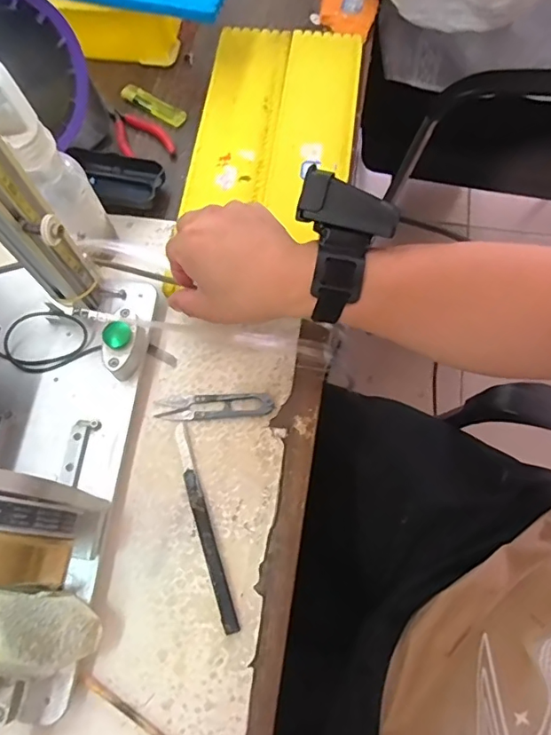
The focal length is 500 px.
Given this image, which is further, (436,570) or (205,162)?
(205,162)

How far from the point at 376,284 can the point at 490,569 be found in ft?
0.937

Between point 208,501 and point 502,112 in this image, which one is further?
point 502,112

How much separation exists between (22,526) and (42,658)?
0.181 m

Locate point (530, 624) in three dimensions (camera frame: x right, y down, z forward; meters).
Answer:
(0.174, 0.176, 0.342)

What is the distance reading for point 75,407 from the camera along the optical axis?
426mm

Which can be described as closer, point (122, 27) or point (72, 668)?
point (72, 668)

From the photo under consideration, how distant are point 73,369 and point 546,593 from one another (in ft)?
1.352

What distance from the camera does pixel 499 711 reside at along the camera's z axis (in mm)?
318

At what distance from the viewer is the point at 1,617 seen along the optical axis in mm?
369

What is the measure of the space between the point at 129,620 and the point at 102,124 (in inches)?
19.36

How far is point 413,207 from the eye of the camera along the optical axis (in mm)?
1314

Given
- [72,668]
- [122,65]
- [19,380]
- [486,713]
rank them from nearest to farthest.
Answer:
[486,713]
[72,668]
[19,380]
[122,65]

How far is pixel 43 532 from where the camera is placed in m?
0.255

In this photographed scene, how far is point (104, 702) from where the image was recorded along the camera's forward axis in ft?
1.212

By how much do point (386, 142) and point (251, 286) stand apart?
594 millimetres

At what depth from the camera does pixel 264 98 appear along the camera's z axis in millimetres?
552

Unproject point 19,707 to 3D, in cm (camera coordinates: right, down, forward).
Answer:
(-17.9, 23.8, 35.0)

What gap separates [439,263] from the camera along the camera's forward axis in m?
0.355

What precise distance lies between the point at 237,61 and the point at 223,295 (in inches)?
13.39

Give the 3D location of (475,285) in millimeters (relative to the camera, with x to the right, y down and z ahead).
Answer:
(141, -58, 355)

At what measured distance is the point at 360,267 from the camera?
0.365 m

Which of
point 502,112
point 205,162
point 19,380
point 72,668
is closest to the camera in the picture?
point 72,668
